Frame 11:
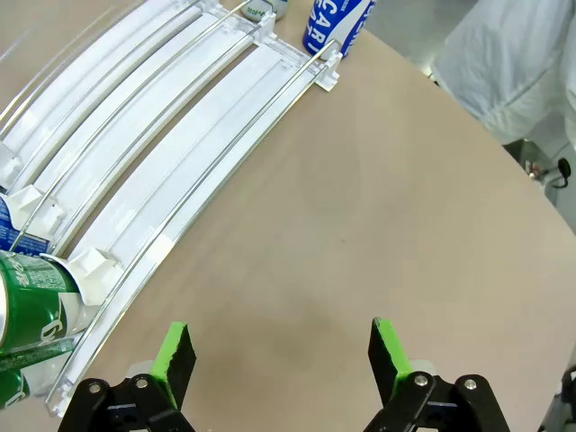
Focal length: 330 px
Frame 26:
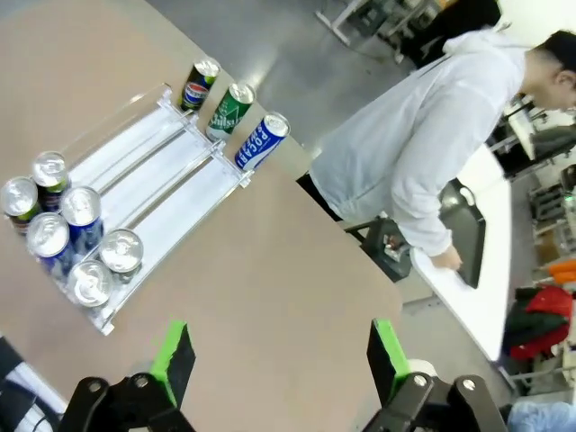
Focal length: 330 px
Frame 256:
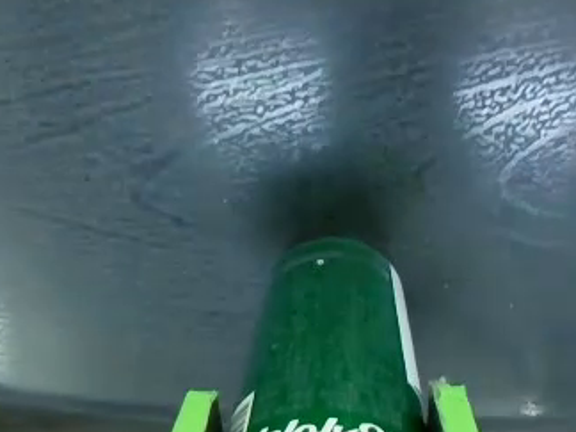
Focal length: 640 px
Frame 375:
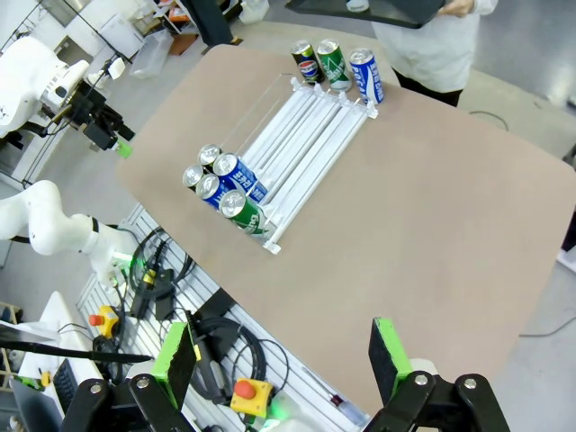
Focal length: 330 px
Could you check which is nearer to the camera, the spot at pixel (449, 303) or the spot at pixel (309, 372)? spot at pixel (449, 303)
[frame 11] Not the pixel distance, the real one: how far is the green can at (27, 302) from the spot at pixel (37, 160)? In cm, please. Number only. 18.0
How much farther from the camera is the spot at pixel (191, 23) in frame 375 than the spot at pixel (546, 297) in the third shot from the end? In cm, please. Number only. 77.8
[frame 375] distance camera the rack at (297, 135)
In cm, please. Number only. 73.0
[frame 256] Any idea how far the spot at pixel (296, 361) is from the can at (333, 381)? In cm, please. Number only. 1.4
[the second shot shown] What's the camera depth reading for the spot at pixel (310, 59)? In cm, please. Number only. 249.8
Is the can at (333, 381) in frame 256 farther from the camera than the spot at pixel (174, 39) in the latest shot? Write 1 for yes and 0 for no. 0
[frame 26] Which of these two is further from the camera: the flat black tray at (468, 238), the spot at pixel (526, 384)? spot at pixel (526, 384)
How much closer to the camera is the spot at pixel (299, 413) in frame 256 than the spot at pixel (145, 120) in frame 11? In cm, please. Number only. 13.5
